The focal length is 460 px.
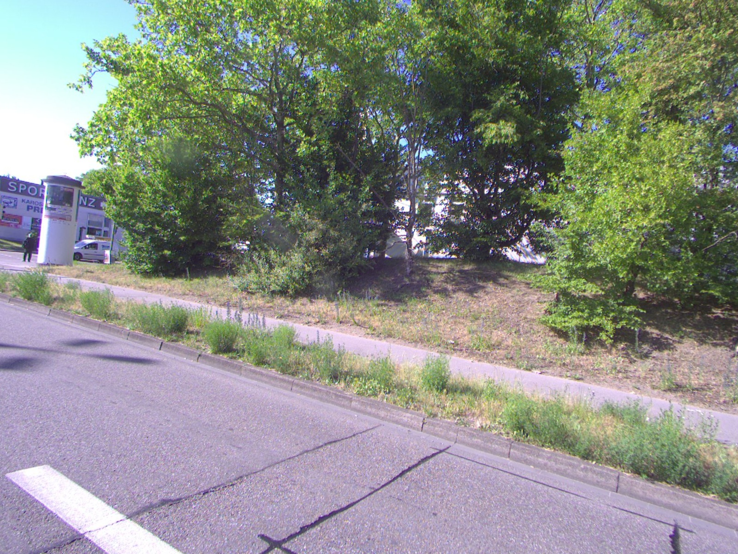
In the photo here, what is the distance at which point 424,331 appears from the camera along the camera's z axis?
10.8m

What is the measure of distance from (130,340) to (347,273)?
7241 mm

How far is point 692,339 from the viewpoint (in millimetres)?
9274

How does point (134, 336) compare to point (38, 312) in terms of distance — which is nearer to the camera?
point (134, 336)

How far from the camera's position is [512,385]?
6260 mm

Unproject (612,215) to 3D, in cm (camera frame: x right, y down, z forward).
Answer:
(474, -115, 881)

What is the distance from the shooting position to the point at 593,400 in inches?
228

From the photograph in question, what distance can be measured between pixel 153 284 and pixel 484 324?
11584 millimetres

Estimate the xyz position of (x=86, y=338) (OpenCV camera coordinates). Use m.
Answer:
(-4.99, 1.05, 8.13)

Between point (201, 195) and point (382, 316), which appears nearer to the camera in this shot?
point (382, 316)

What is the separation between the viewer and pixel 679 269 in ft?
29.8

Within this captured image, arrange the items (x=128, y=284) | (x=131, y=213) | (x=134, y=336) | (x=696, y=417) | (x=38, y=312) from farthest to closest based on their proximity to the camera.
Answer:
(x=131, y=213)
(x=128, y=284)
(x=38, y=312)
(x=134, y=336)
(x=696, y=417)

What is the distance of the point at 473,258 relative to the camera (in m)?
15.2

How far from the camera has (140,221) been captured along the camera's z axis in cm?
1714

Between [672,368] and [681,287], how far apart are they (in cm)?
233

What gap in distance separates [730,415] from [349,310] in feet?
27.4

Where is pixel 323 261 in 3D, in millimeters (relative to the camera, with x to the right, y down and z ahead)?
(-1376, -459, 13831)

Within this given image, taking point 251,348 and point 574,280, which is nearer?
point 251,348

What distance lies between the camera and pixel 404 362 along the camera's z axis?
8.17 m

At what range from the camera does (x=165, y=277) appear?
1742cm

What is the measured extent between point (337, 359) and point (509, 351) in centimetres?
404

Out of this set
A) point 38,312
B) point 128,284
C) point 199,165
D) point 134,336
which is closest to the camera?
point 134,336

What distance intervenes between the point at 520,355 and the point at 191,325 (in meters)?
6.69
